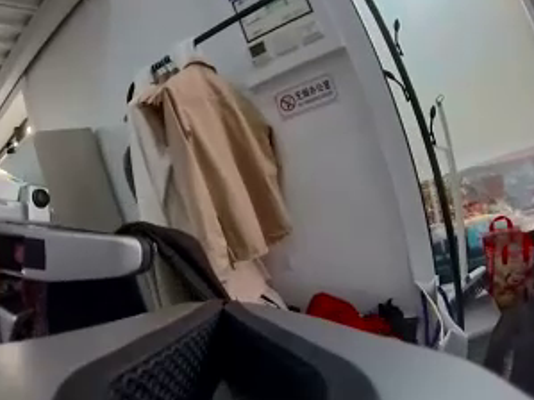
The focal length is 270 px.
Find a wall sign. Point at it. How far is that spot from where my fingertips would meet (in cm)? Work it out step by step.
Where the fingertips would meet: pixel (216, 298), depth ≈ 10.7 cm
Wall sign: pixel (313, 93), depth ≈ 105.8 cm
Forward = object depth - fingertip depth = 105.8 - 10.7 = 95.1 cm
Right of the fingertips ≈ 33.4 cm
Down from the fingertips ≈ -37.1 cm
Straight-line distance = √(forward² + right² + down²) = √(95.1² + 33.4² + (-37.1)²) = 107.4 cm
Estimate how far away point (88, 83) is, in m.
1.601
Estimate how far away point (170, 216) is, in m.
0.856
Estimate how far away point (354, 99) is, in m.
0.991
